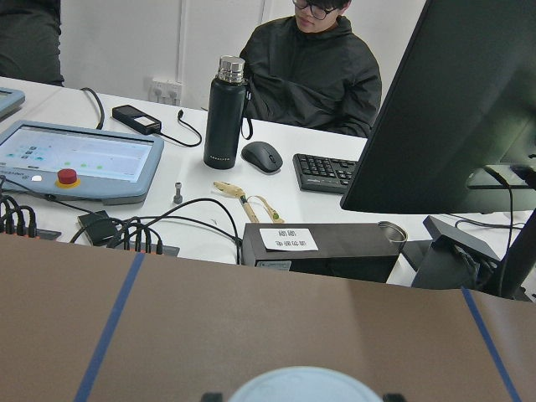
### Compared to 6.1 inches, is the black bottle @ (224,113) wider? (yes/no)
no

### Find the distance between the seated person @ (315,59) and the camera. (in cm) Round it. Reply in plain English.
The distance from the camera to the seated person @ (315,59) is 133 centimetres.

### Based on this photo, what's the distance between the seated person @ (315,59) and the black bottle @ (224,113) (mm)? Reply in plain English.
Between the seated person @ (315,59) and the black bottle @ (224,113), the distance is 697 millimetres.

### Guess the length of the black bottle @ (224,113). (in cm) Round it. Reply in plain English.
In real life, the black bottle @ (224,113) is about 23 centimetres long.

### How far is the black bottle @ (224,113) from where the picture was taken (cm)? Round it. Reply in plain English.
The z-distance from the camera to the black bottle @ (224,113) is 76 centimetres.

